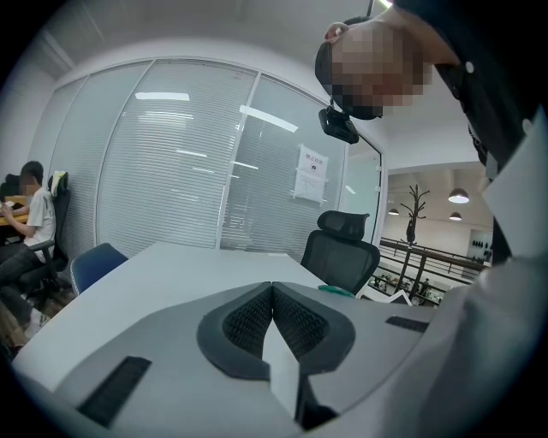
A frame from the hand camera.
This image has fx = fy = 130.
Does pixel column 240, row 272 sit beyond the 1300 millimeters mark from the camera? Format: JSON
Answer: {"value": false}
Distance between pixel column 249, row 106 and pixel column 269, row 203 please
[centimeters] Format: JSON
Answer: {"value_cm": 81.1}
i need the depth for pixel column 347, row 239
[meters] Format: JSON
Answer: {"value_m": 0.639}
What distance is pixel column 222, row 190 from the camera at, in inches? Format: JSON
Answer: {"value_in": 33.9}
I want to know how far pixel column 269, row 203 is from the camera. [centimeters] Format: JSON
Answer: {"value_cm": 99.4}
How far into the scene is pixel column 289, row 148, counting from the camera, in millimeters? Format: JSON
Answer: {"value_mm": 992}
